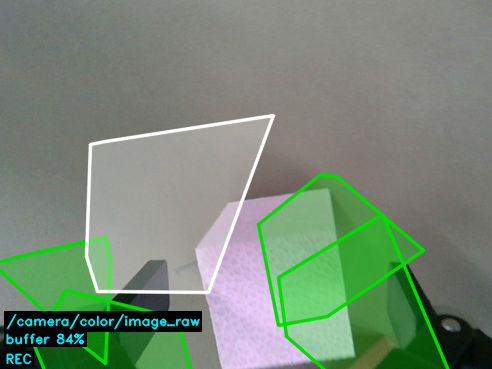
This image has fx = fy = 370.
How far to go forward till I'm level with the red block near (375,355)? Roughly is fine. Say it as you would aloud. fifty-two millimetres
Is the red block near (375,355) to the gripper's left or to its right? right
